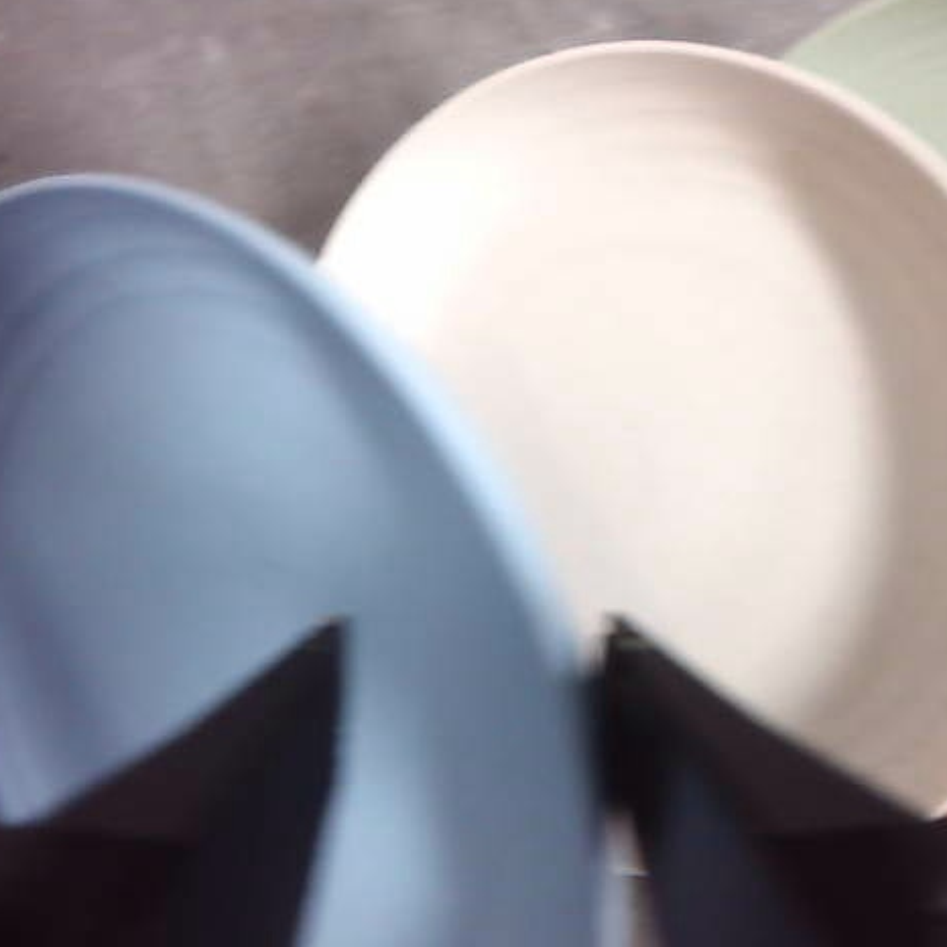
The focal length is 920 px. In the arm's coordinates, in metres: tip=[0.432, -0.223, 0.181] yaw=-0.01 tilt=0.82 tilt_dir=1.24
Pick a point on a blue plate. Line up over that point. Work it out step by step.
Blue plate: pixel (141, 458)
Going straight down, the gripper lands at: (439, 669)
Error right in the image ≈ -0.050 m
Error up in the image ≈ 0.045 m
Image right, in the arm's axes = (cos(yaw), sin(yaw)) = (cos(-0.01), sin(-0.01)) = (1.000, -0.010)
Image up, in the arm's axes = (-sin(yaw), cos(yaw)) = (0.010, 1.000)
Move = error right · image right + error up · image up = -0.050 · (1.000, -0.010) + 0.045 · (0.010, 1.000) = (-0.050, 0.045) m
New position = tip + move = (0.432, -0.223) + (-0.050, 0.045) = (0.382, -0.178) m
Length of the move = √((-0.050)² + 0.045²) = 0.067 m
Lined up already (within 0.02 m)? 0.067 ≥ 0.02, so no
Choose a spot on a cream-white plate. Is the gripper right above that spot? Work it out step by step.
Cream-white plate: pixel (759, 362)
Going straight down, the gripper lands at: (439, 669)
Error right in the image ≈ 0.083 m
Error up in the image ≈ 0.080 m
Image right, in the arm's axes = (cos(yaw), sin(yaw)) = (cos(-0.01), sin(-0.01)) = (1.000, -0.010)
Image up, in the arm's axes = (-sin(yaw), cos(yaw)) = (0.010, 1.000)
Move = error right · image right + error up · image up = 0.083 · (1.000, -0.010) + 0.080 · (0.010, 1.000) = (0.084, 0.079) m
New position = tip + move = (0.432, -0.223) + (0.084, 0.079) = (0.516, -0.144) m
Length of the move = √(0.084² + 0.079²) = 0.115 m
Lined up (within 0.02 m)? 0.115 ≥ 0.02, so no
